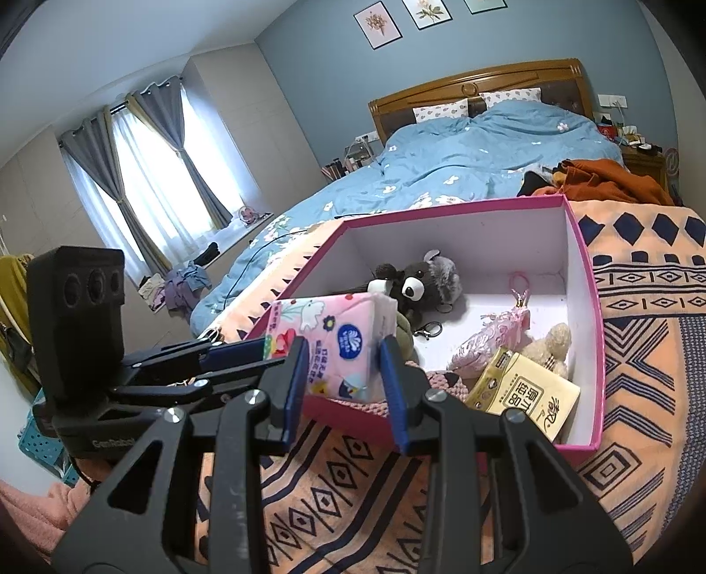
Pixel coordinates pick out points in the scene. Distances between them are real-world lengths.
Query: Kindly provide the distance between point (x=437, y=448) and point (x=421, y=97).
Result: 221.2 cm.
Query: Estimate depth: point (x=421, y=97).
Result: 167.1 cm.
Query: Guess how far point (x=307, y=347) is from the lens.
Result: 11.7 cm.
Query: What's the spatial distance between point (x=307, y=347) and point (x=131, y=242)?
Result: 251.8 cm.
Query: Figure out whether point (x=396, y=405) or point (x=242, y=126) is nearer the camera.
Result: Point (x=396, y=405).
